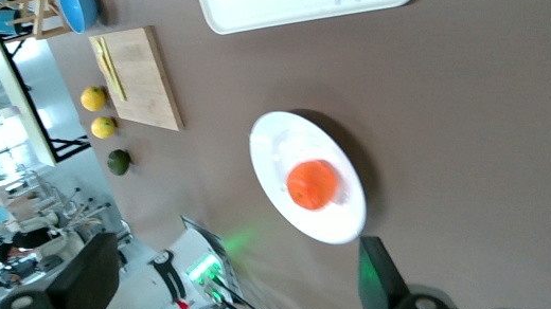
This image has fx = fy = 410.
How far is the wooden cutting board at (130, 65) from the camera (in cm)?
100.4
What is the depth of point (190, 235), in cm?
107.3
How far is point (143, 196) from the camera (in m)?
1.336
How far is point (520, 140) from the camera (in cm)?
40.5
